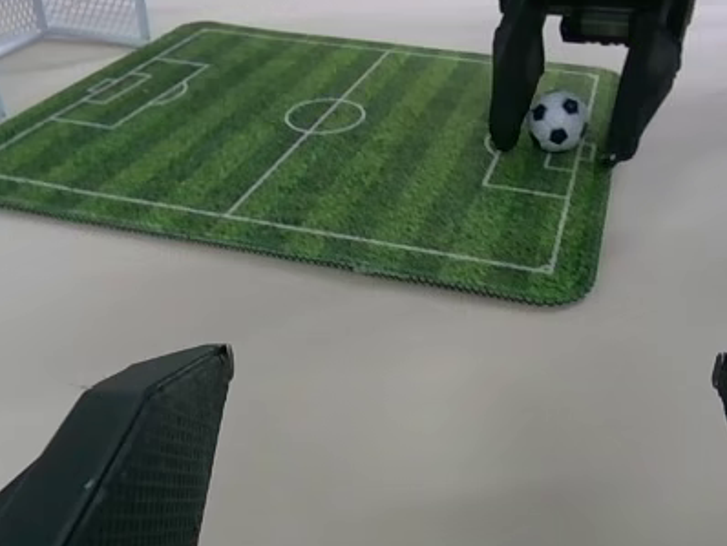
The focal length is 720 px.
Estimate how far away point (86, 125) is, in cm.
27.4
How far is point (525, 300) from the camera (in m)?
0.199
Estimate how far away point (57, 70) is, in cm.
32.2
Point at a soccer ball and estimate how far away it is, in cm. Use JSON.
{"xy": [559, 112], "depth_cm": 26.2}
